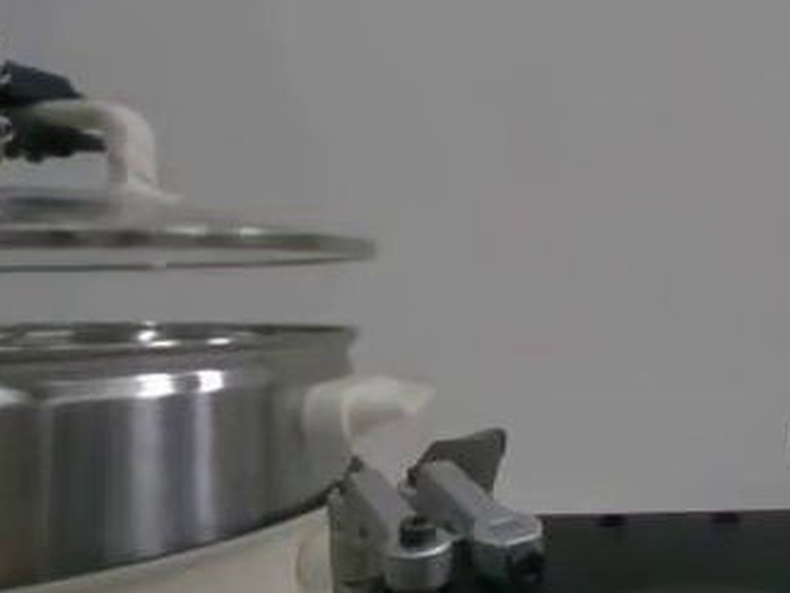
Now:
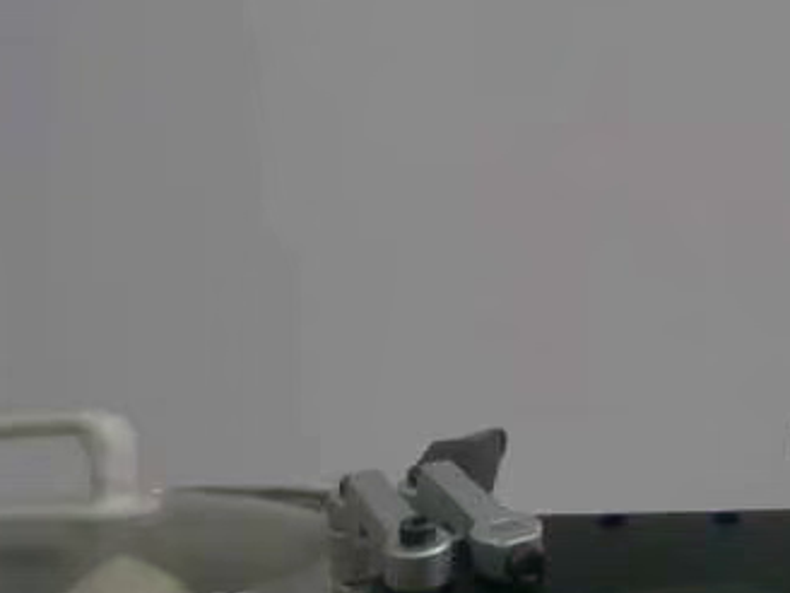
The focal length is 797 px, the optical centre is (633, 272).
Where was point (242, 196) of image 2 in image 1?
[235, 70]
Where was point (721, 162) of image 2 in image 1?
[710, 61]
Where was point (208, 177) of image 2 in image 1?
[202, 49]
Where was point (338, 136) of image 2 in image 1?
[333, 15]
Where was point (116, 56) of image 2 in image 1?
out of view
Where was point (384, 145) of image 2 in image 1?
[378, 27]
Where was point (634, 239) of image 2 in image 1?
[622, 132]
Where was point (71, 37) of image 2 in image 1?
out of view
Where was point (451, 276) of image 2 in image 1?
[440, 159]
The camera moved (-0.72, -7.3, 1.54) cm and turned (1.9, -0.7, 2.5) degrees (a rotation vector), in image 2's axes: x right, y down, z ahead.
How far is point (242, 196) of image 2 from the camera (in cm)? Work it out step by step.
Match in image 1: (235, 70)
Lens distortion: small
With the camera's turn undone = (235, 70) rotated by (-1.9, 0.7, -2.5) degrees = (242, 116)
Parallax in y = 116 - 196 = -80 px
Pixels from centre = 116 - 272 = -156 px
Depth = (focal length * move down - pixels from centre * move ahead) / parallax = (797 * (-7.3) - (-156) * 1.54) / (-80) = (-5818.1 - (-240.24)) / (-80) = -5577.86 / (-80) = 69.7 cm
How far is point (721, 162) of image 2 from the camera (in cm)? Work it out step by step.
Match in image 1: (710, 61)
Lens distortion: small
With the camera's turn undone = (710, 61) rotated by (-1.9, 0.7, -2.5) degrees = (711, 85)
Parallax in y = 85 - 162 = -77 px
Pixels from centre = 85 - 272 = -187 px
Depth = (focal length * move down - pixels from centre * move ahead) / parallax = (797 * (-7.3) - (-187) * 1.54) / (-77) = (-5818.1 - (-287.98)) / (-77) = -5530.12 / (-77) = 71.8 cm
